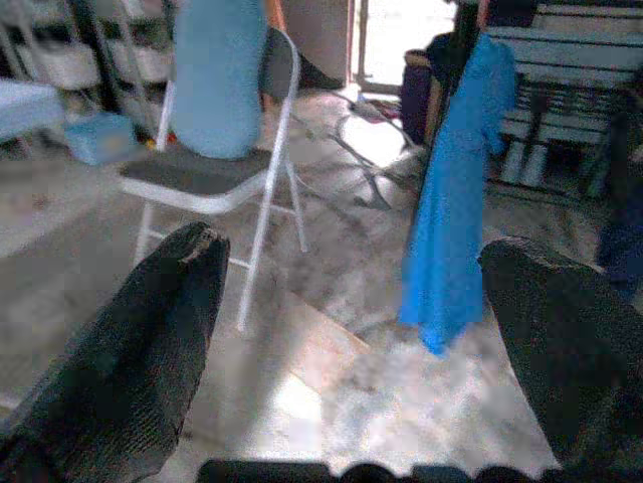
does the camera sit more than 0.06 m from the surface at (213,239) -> yes
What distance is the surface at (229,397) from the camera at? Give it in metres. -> It's about 0.950 m away.
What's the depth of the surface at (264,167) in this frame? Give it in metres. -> About 1.065 m.
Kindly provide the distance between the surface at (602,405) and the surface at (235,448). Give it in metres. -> Best guess: 0.925 m.
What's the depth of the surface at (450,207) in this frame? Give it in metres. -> The surface at (450,207) sits about 0.763 m away.
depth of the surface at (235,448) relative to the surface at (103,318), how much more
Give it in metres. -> Something like 0.794 m.
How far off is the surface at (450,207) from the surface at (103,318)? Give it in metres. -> Estimated: 0.754 m.
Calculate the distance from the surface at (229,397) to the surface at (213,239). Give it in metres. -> Roughly 0.958 m.
